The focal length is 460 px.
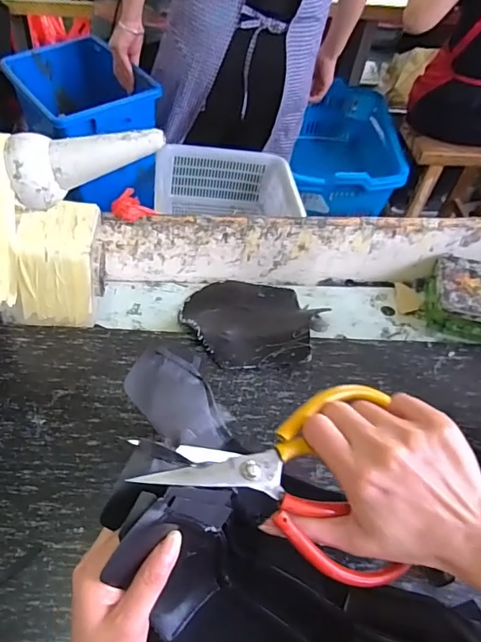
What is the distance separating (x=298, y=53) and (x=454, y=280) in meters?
0.797

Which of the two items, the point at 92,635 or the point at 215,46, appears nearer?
the point at 92,635

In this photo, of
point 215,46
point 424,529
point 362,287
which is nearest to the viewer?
point 424,529

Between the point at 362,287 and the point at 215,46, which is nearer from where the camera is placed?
the point at 362,287

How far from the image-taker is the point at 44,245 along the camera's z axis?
0.488m

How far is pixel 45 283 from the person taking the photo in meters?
0.512

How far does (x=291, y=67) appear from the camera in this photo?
1.239m

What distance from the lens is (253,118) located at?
1283 mm

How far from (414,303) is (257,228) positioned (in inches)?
9.64

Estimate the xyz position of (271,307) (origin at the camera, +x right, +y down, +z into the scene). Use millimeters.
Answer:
(34, -10, 604)

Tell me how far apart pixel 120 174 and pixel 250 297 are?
759 mm

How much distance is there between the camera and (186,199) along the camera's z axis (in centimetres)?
139.9

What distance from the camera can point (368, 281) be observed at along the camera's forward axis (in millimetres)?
723

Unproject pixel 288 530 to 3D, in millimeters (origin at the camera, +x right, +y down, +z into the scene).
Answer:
(30, 132, 276)

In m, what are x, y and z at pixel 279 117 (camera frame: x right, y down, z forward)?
(0.083, -0.495, 1.326)

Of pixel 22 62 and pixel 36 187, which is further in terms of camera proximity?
pixel 22 62

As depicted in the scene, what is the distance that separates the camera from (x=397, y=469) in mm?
268

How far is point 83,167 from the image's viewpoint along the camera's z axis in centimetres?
46.9

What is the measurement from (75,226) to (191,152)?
88.8 centimetres

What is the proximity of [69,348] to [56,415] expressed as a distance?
9.3cm

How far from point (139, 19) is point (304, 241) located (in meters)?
0.830

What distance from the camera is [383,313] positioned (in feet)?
2.221

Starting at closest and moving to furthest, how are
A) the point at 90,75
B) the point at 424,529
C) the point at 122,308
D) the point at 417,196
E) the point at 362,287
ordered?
the point at 424,529, the point at 122,308, the point at 362,287, the point at 90,75, the point at 417,196
